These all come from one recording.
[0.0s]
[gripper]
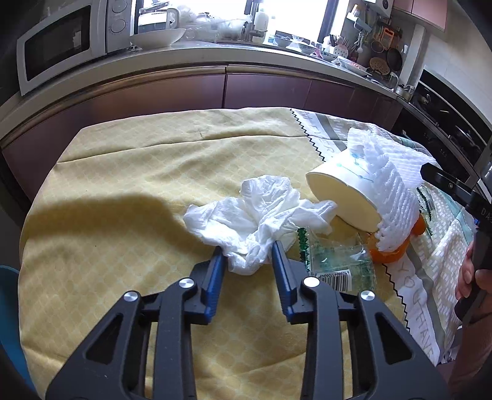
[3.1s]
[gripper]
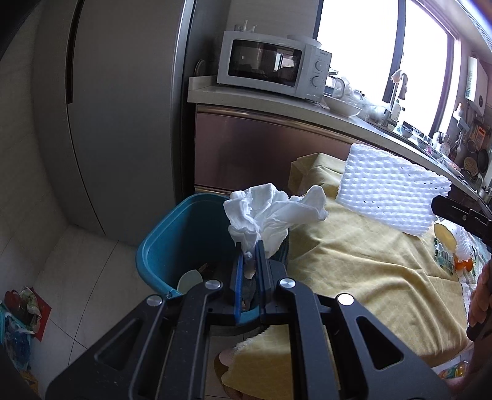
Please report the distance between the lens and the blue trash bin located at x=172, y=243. around 0.302 m
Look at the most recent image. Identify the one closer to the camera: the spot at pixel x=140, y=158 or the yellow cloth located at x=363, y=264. the yellow cloth located at x=363, y=264
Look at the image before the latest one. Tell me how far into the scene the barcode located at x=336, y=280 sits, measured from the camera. around 0.111 m
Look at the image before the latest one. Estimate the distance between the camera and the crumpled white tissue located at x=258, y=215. around 0.141 m
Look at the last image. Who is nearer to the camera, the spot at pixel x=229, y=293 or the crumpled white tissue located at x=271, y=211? the spot at pixel x=229, y=293
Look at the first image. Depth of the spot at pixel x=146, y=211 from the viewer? around 0.134 m
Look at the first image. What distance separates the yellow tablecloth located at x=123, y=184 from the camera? around 0.148 m
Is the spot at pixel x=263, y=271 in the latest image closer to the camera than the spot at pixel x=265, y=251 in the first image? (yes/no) yes
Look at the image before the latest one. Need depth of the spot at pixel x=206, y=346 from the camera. around 0.089 m
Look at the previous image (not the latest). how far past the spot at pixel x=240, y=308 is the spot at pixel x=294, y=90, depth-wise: around 0.463 m
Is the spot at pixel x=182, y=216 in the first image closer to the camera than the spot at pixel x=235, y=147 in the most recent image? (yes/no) yes
